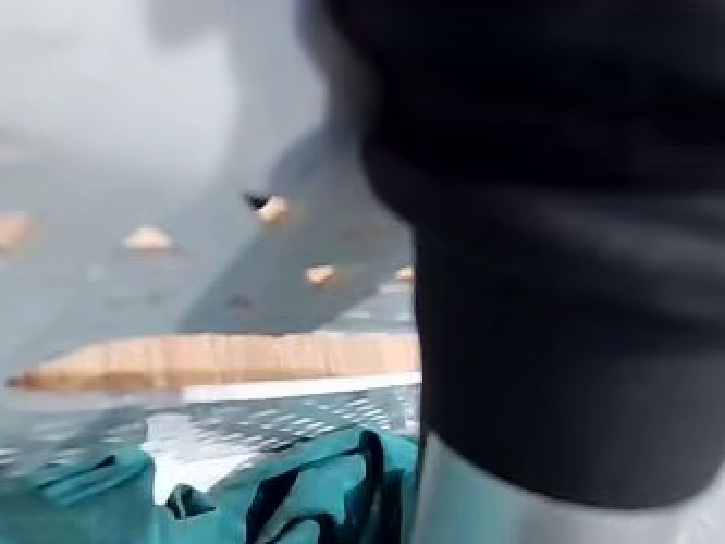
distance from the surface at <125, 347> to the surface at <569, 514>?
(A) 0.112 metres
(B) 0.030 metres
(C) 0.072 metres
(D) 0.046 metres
(C)
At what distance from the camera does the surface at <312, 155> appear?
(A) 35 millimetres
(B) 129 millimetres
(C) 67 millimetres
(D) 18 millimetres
(C)
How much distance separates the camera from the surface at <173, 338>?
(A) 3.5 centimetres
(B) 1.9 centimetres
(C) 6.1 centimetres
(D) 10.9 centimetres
(D)
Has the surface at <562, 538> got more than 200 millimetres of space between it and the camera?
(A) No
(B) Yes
(A)
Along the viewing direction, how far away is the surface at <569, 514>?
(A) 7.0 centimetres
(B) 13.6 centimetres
(A)
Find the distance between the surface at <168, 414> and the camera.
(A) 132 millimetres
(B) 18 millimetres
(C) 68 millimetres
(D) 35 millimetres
(A)
